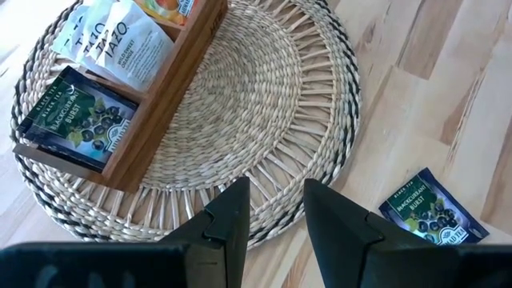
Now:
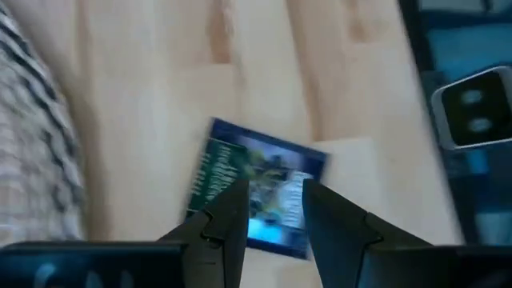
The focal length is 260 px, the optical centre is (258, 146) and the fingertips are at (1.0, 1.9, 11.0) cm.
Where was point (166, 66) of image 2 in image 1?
[411, 129]
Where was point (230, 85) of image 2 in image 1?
[443, 157]
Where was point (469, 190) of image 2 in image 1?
out of view
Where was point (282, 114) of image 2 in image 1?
[466, 191]
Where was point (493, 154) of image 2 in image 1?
out of view
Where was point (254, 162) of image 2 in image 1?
[437, 204]
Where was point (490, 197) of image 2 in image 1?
out of view
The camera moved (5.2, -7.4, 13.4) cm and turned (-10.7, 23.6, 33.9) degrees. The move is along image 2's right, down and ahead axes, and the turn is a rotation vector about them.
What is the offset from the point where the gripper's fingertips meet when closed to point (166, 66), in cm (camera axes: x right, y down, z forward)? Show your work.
Match in image 1: (411, 129)
Lens distortion: small
Corrected for the turn = (411, 129) rotated by (10.7, -23.6, -33.9) degrees = (254, 38)
Shift in x = 254 - 166 = 88 px
Pixels from centre = 254 - 258 = -4 px
Depth = (focal length * move right - pixels from centre * move ahead) / shift = (260 * 5.2 - (-4) * 13.4) / 88 = (1352 - (-53.6)) / 88 = 1405.6 / 88 = 16.0 cm
Right of the camera = (x - centre x) * depth / focal length = (166 - 258) * 16.0 / 260 = -5.7 cm
Down from the camera = (y - centre y) * depth / focal length = (66 - 146) * 16.0 / 260 = -4.9 cm
Offset = (right, down, depth) - fingertips = (-5.7, -4.9, 16.0) - (1.0, 1.9, 11.0) = (-6.7, -6.8, 5.0) cm
Between the fingers? no
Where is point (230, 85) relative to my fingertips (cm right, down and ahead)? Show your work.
Match in image 1: (443, 157)
Lens distortion: small
Corrected for the turn = (443, 157) rotated by (10.7, -23.6, -33.9) degrees = (287, 49)
Shift in x = 287 - 230 = 57 px
Pixels from centre = 287 - 258 = 29 px
Depth = (focal length * move right - pixels from centre * move ahead) / shift = (260 * 5.2 - 29 * 13.4) / 57 = (1352 - 388.6) / 57 = 963.4 / 57 = 16.9 cm
Right of the camera = (x - centre x) * depth / focal length = (230 - 258) * 16.9 / 260 = -1.8 cm
Down from the camera = (y - centre y) * depth / focal length = (85 - 146) * 16.9 / 260 = -4.0 cm
Offset = (right, down, depth) - fingertips = (-1.8, -4.0, 16.9) - (1.0, 1.9, 11.0) = (-2.8, -5.9, 5.9) cm
Between the fingers? no
